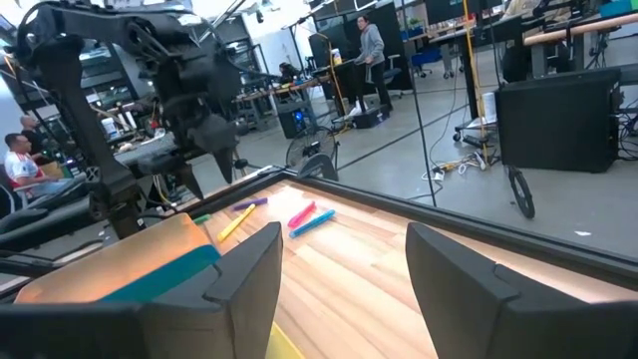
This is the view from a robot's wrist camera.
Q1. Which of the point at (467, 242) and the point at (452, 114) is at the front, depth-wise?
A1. the point at (467, 242)

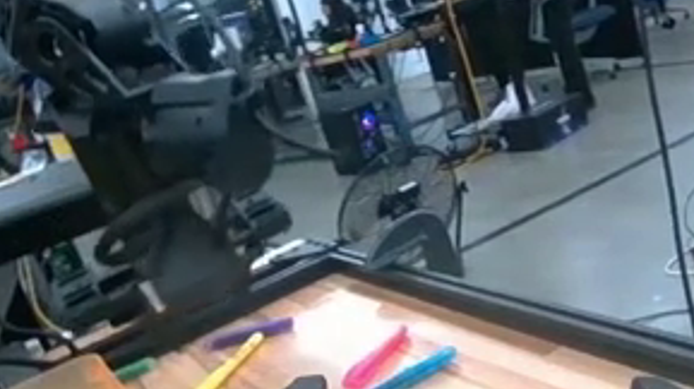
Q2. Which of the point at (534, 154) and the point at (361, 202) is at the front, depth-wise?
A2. the point at (361, 202)

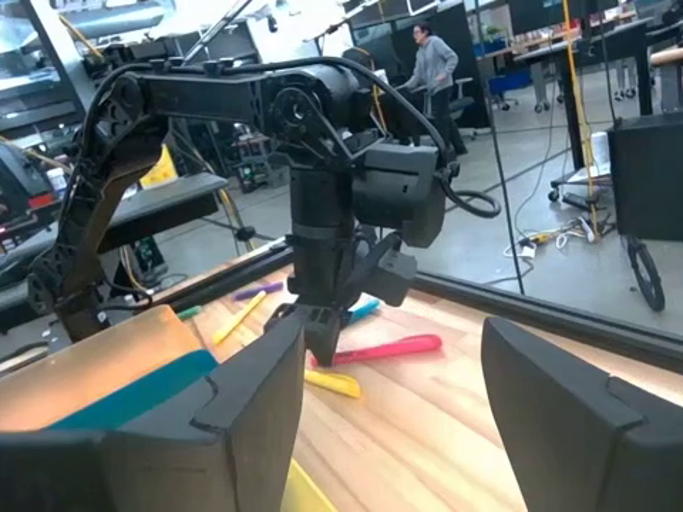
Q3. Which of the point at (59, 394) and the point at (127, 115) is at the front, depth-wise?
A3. the point at (127, 115)

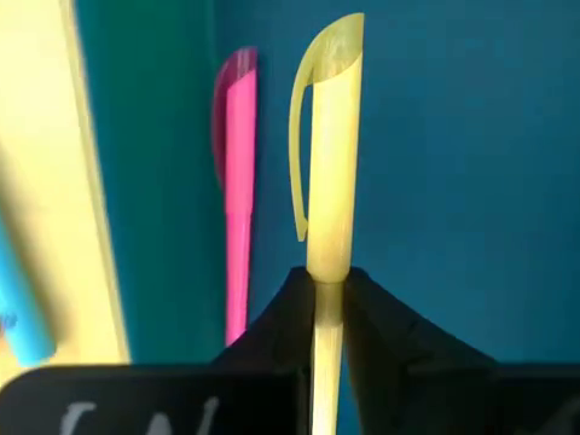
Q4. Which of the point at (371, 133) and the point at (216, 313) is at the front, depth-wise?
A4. the point at (371, 133)

